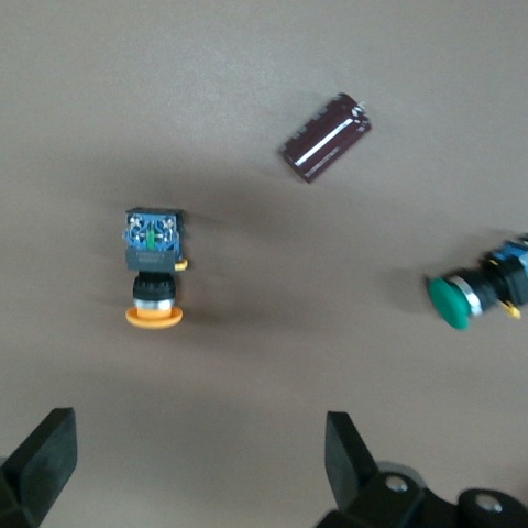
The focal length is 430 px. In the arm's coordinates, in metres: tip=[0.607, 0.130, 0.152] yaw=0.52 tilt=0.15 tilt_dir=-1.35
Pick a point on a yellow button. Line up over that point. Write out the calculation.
Yellow button: at (153, 278)
Where the gripper would land: (224, 294)
Offset right in the image ≈ -0.046 m
Offset up in the image ≈ 0.019 m
Image right, in the arm's axes = (cos(yaw), sin(yaw)) = (cos(0.52), sin(0.52)) = (0.868, 0.497)
Image up, in the arm's axes = (-sin(yaw), cos(yaw)) = (-0.497, 0.868)
Move = offset right · image right + offset up · image up = -0.046 · (0.868, 0.497) + 0.019 · (-0.497, 0.868) = (-0.049, -0.006) m
Target = tip + move = (0.607, 0.130) + (-0.049, -0.006) = (0.558, 0.124) m
Distance to move = √((-0.049)² + (-0.006)²) = 0.049 m
Lined up to begin with (within 0.02 m)? 0.049 ≥ 0.02, so no
